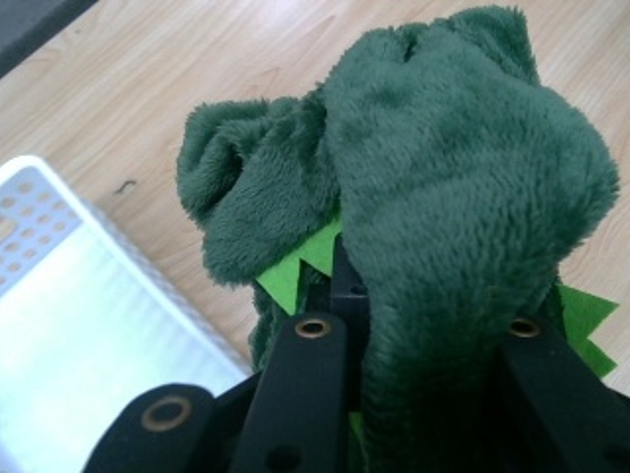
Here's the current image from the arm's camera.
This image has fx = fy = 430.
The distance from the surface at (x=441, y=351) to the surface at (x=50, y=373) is 0.339 metres.
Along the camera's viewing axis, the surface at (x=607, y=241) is 0.293 metres out.
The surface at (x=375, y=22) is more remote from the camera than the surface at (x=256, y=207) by 0.271 metres.
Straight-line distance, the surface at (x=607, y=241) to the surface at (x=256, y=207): 0.297 metres.
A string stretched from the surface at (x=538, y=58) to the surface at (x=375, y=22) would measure 0.142 metres.
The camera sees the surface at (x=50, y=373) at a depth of 0.320 metres.
